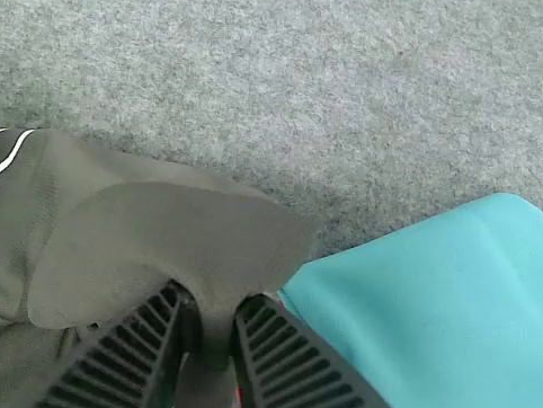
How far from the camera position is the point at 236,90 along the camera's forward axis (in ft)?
1.037

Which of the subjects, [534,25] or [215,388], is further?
[534,25]

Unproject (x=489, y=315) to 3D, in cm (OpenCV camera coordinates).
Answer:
(10.2, 5.2, 24.2)

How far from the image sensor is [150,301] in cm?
11.8

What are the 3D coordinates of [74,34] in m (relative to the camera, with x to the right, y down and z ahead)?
(-0.118, -0.102, 0.302)

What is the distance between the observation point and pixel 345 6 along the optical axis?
353 mm

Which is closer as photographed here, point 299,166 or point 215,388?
point 215,388

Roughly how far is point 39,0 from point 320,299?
0.243m

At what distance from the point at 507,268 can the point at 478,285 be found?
18mm

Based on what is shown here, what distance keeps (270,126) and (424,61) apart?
0.405 feet

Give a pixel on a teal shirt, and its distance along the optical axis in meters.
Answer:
(466, 316), 0.241 meters

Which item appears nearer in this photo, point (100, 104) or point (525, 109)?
point (100, 104)

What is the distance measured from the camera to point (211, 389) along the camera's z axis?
0.451 ft

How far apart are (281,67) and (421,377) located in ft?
0.662

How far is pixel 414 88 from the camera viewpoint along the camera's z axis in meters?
0.347

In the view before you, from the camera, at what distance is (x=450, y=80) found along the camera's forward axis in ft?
1.166

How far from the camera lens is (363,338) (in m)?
0.232

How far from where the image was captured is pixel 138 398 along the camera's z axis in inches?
3.57
